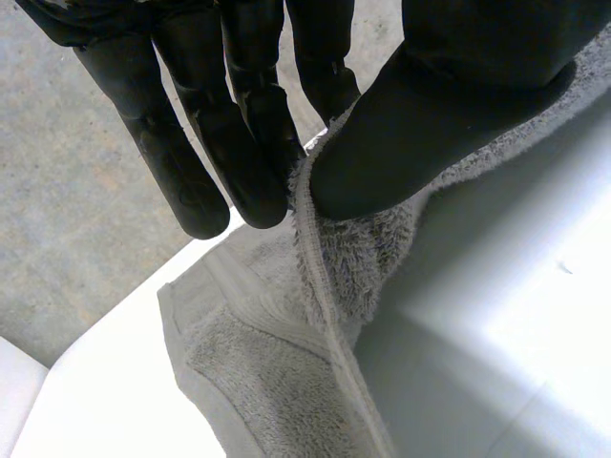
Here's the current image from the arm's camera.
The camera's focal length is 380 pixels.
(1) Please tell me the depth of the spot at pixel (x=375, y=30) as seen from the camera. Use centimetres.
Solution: The depth is 67.1 centimetres.
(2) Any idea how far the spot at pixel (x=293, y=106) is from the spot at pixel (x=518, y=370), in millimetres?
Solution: Just about 577 millimetres.
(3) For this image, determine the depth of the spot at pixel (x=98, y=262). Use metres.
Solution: Around 0.566 metres.
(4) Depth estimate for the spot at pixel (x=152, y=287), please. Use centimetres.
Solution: It's about 53.9 centimetres away.
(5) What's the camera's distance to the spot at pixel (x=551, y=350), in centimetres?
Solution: The camera is 13.7 centimetres from the spot at pixel (x=551, y=350).
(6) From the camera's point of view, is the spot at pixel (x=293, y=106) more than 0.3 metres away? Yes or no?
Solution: yes
